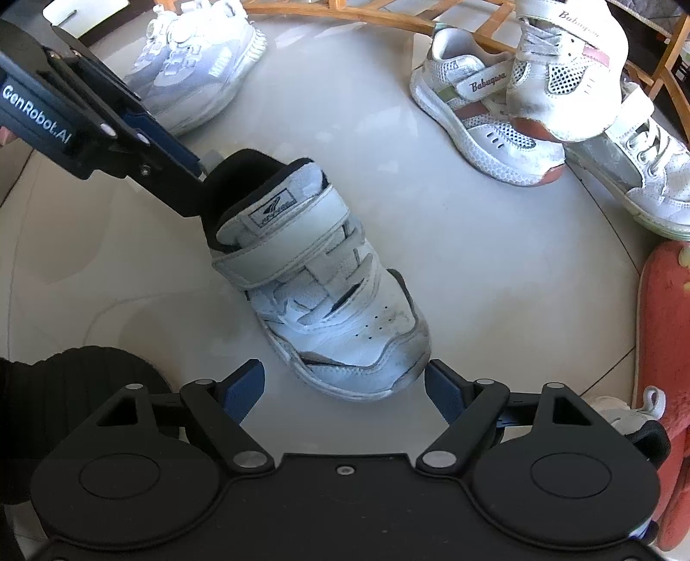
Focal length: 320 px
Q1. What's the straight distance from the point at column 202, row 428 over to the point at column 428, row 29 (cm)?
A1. 37.1

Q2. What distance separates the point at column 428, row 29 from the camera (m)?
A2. 0.245

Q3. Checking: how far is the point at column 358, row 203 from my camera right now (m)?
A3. 0.224

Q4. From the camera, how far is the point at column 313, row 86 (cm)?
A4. 28.7

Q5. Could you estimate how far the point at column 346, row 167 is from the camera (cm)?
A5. 23.8

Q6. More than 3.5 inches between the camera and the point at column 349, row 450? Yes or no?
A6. Yes.

